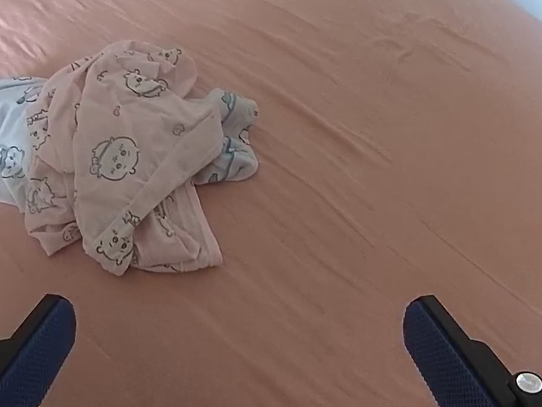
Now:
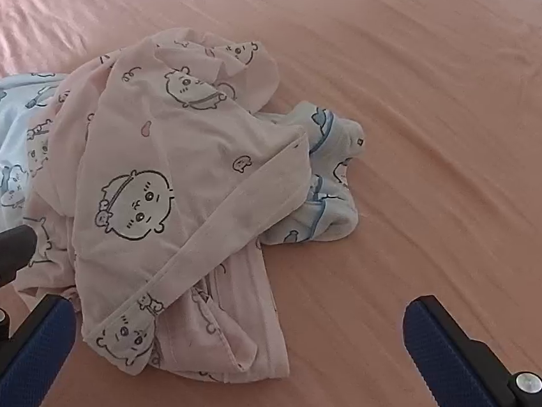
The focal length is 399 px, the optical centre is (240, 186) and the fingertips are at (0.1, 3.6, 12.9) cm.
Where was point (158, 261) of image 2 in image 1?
[134, 190]
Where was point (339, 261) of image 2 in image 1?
[248, 192]
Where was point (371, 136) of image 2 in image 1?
[264, 109]
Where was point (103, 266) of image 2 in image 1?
[97, 199]
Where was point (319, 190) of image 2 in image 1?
[229, 146]
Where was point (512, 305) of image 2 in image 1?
[381, 220]
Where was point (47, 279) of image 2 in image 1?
[54, 218]
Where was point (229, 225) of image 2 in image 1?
[174, 168]
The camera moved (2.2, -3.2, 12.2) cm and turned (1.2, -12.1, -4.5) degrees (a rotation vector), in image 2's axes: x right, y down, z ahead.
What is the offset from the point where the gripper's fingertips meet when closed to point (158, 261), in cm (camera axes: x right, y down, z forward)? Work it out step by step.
In image 1: (134, 190)
Lens distortion: small
Corrected for the turn = (134, 190) rotated by (-1.2, 12.1, 4.5) degrees = (220, 193)
Shift in y = 193 - 261 = -68 px
Pixels from centre = 193 - 186 = 7 px
Depth = (focal length * move down - pixels from centre * move ahead) / shift = (399 * (-3.2) - 7 * 12.2) / (-68) = (-1276.8 - 85.4) / (-68) = -1362.2 / (-68) = 20.0 cm
Right of the camera = (x - centre x) * depth / focal length = (158 - 240) * 20.0 / 399 = -4.1 cm
Down from the camera = (y - centre y) * depth / focal length = (261 - 186) * 20.0 / 399 = 3.8 cm
From the fingertips = (right, down, depth) - fingertips = (-4.1, 3.8, 20.0) - (0.1, 3.6, 12.9) = (-4.2, 0.2, 7.1) cm
Between the fingers? no
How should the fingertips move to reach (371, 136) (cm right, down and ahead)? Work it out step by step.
In image 1: (264, 109)
Lens distortion: small
Corrected for the turn = (264, 109) rotated by (-1.2, 12.1, 4.5) degrees = (357, 121)
Shift in y = 121 - 136 = -15 px
Pixels from centre = 121 - 186 = -65 px
Depth = (focal length * move down - pixels from centre * move ahead) / shift = (399 * (-3.2) - (-65) * 12.2) / (-15) = (-1276.8 - (-793)) / (-15) = -483.8 / (-15) = 32.3 cm
Right of the camera ≈ 11.0 cm
Down from the camera ≈ -4.3 cm
From the fingertips = (right, down, depth) - fingertips = (11.0, -4.3, 32.3) - (0.1, 3.6, 12.9) = (10.9, -7.9, 19.4) cm
Between the fingers? no
